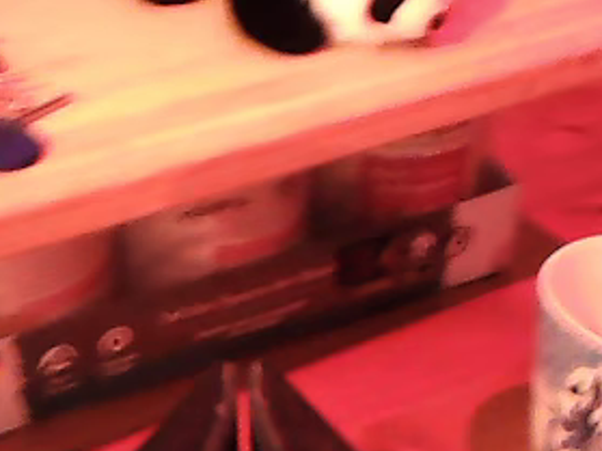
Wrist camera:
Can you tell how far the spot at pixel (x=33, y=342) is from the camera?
418 mm
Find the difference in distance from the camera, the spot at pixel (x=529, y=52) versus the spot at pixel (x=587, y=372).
67 mm
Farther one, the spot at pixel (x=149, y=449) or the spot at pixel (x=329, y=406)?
the spot at pixel (x=329, y=406)
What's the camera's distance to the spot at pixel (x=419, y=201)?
493 mm
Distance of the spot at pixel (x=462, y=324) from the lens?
560 mm
